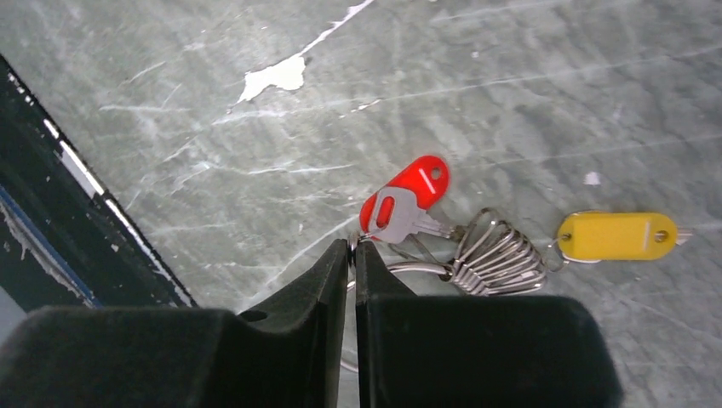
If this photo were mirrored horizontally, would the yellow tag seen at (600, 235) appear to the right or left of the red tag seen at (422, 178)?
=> left
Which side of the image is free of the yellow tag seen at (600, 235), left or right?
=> left
